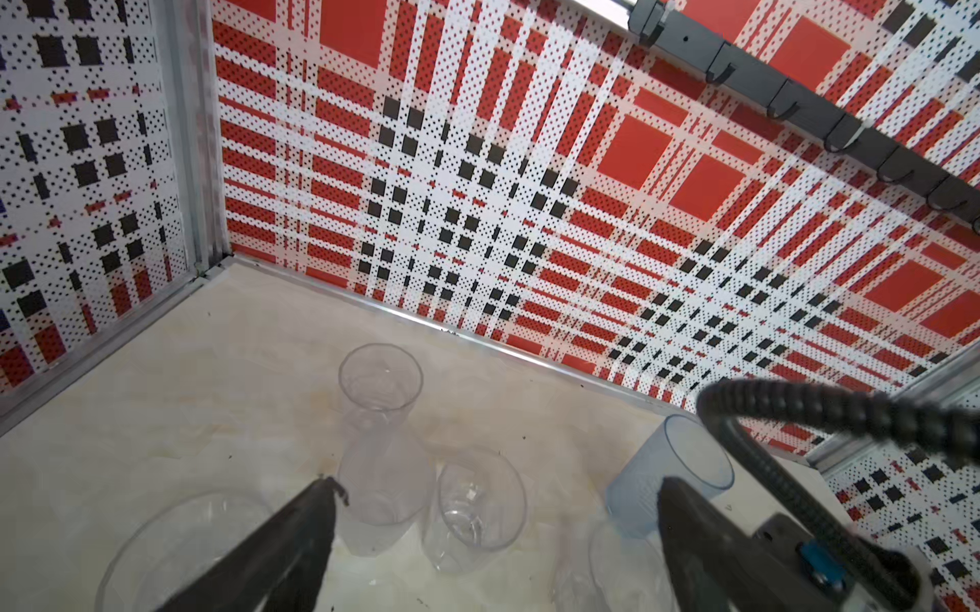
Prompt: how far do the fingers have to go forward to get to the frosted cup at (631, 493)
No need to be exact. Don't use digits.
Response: Twenty-one centimetres

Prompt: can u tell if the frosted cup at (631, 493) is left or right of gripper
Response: Right

